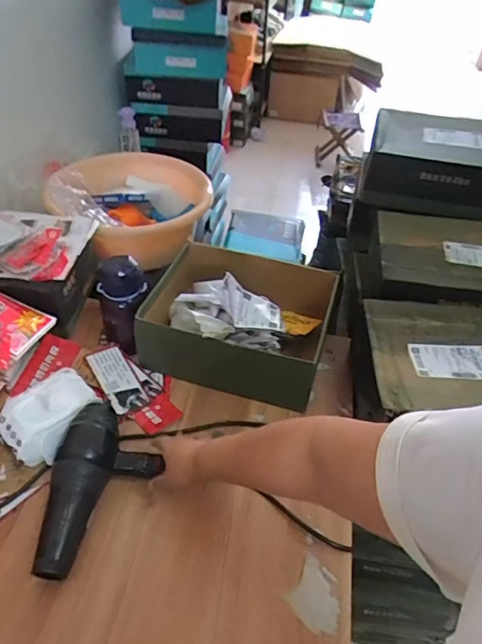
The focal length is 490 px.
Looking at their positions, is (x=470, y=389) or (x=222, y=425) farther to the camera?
(x=222, y=425)

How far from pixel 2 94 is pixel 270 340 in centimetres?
142.9

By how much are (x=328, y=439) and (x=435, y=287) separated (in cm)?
56.2

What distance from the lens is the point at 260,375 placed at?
2.701ft

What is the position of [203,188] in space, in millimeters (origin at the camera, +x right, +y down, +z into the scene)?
(-103, -370, 1350)

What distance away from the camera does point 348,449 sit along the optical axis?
16.41 inches

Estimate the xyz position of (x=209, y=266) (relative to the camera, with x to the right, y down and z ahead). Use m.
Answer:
(-0.064, -0.115, 1.004)

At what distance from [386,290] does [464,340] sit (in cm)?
16.0

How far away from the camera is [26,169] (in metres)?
1.466

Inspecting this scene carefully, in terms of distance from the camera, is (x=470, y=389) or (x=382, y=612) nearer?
(x=470, y=389)

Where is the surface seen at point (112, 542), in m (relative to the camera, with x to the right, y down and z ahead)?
(-0.178, 0.305, 0.673)

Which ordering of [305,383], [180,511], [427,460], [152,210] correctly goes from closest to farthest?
[427,460]
[180,511]
[305,383]
[152,210]

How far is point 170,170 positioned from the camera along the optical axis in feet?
4.488

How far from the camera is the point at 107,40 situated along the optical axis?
5.191ft

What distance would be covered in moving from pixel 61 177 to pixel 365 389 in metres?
0.926

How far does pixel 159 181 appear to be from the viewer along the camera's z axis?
138.6 centimetres

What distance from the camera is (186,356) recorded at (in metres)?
0.839

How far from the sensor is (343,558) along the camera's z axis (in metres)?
0.679

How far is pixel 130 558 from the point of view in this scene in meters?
0.661

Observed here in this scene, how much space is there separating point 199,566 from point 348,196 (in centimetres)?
127.0

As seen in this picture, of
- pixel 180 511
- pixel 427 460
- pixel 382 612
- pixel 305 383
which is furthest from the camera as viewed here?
pixel 382 612

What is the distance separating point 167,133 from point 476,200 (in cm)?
123.2

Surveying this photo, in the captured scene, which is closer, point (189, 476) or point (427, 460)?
point (427, 460)
